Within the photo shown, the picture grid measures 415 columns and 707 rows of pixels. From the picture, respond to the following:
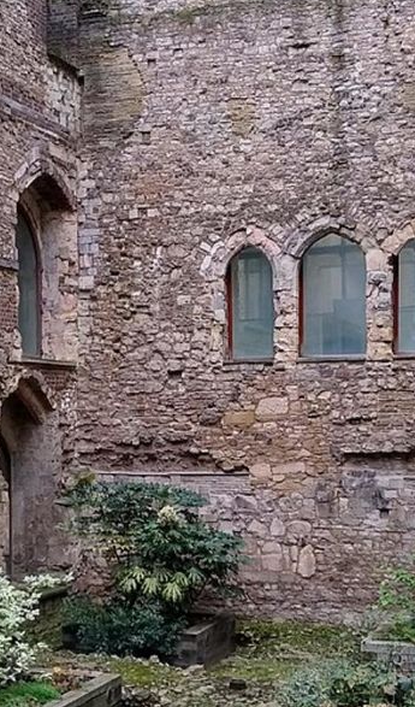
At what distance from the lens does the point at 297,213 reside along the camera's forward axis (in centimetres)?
1388

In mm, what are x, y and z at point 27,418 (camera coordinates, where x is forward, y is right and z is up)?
(14445, -2357, -851)

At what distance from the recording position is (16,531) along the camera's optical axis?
14585 millimetres

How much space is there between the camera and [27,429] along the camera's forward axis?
1448 centimetres

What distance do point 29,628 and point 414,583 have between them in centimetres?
438

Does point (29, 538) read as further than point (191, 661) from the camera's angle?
Yes

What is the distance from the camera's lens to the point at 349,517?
44.5 ft

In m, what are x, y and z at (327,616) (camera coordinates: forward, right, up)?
(13.63, 1.47, -3.22)

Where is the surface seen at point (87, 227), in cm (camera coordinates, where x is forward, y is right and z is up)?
(1482, -160, 168)

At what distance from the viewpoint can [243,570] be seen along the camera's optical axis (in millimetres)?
13949

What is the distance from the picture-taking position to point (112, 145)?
14.8 m

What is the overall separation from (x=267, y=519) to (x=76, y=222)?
15.2 ft

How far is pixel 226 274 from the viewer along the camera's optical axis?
14.2 metres

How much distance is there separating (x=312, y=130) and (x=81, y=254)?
3428 millimetres

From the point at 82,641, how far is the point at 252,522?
9.06 feet

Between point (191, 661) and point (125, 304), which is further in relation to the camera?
point (125, 304)

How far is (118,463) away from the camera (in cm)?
1464

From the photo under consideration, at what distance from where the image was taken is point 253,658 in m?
12.7

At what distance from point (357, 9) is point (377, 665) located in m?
7.98

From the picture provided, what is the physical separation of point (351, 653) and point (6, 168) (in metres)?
6.83
